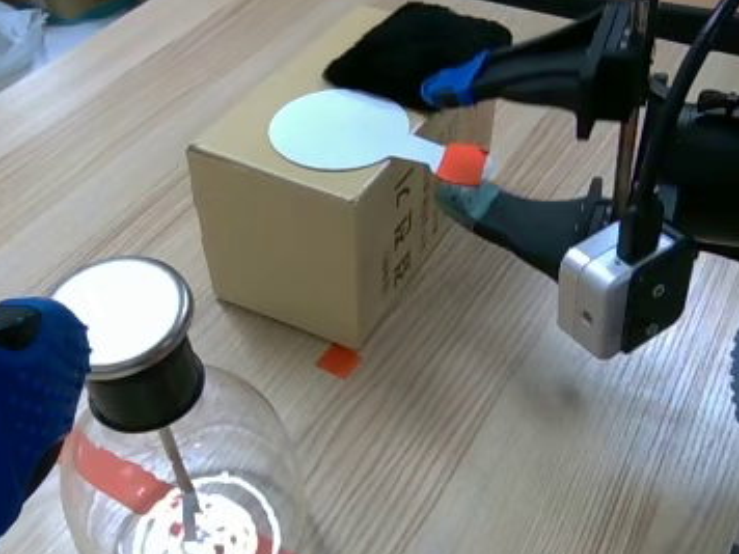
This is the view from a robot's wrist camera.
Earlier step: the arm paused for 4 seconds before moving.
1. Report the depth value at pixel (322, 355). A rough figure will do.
~0.43m
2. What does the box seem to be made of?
It looks like it's made of cardboard.
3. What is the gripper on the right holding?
A flat white disc by its orange-wrapped handle.
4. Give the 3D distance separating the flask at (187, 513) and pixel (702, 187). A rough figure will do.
~0.24m
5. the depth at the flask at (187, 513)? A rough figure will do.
~0.29m
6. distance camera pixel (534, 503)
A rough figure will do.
~0.37m
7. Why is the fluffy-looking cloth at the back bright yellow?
It isn't yellow; it's black.
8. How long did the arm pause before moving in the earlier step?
4 seconds
